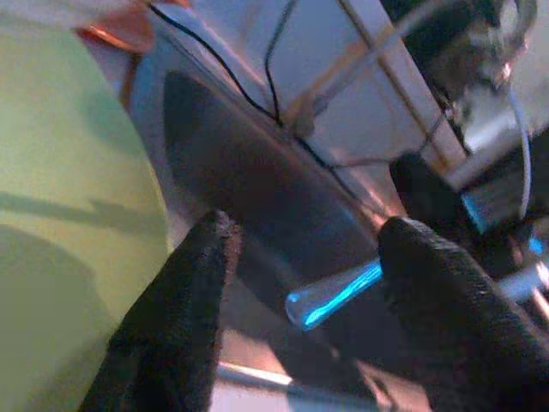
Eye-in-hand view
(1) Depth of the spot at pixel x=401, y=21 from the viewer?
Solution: 48 cm.
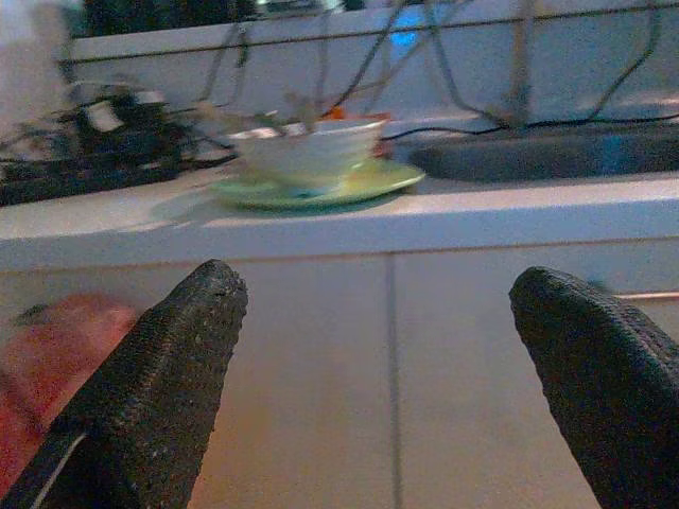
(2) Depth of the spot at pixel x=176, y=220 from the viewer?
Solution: 42 cm.
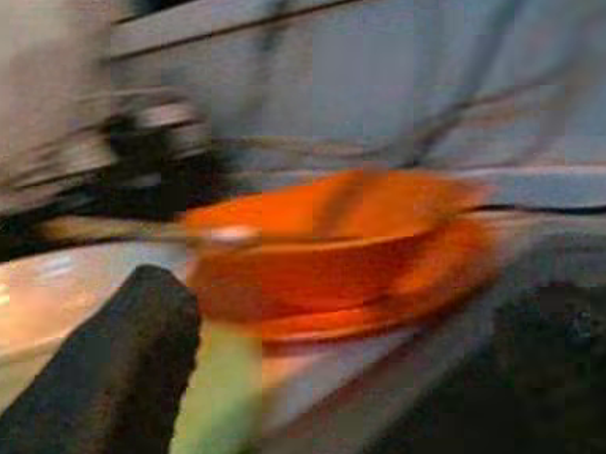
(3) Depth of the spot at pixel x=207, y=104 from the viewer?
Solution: 73 cm.
